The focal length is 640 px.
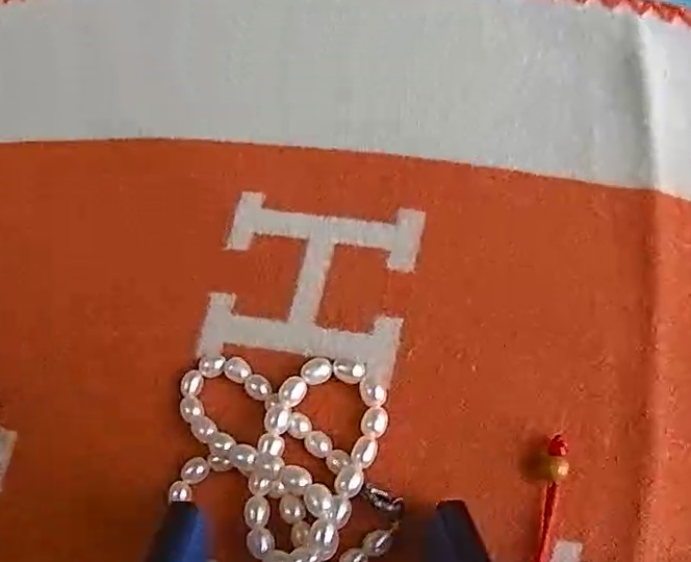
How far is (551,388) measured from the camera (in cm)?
14.6

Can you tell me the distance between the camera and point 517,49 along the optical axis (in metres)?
0.193

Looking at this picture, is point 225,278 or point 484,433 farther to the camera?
point 225,278

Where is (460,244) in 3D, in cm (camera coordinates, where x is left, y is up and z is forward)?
(-3.0, 1.0, 16.5)

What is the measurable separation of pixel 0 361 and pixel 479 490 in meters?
0.138

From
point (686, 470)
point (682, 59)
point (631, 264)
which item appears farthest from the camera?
point (682, 59)

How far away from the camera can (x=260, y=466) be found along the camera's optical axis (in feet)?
0.475

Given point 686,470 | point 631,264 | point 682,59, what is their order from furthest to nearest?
point 682,59 → point 631,264 → point 686,470

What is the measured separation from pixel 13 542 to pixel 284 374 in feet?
0.290

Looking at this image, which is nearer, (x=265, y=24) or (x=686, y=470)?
(x=686, y=470)

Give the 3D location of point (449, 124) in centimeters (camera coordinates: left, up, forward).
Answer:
(-3.0, 4.6, 18.2)

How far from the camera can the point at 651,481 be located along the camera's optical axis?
13.4cm

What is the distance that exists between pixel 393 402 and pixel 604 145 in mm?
98

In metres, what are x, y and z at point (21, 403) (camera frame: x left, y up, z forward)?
(0.091, -0.032, 0.161)

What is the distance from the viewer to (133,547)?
0.141m

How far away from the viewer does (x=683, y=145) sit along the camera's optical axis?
0.171 m

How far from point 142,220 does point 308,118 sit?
0.190 feet

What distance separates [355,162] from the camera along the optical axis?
17.9 centimetres

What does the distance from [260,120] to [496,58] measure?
0.252 ft

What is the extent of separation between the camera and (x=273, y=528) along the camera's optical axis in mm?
139

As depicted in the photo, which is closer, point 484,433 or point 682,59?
point 484,433

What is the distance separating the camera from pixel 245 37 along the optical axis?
20.8 cm

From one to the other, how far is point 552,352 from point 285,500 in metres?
0.073
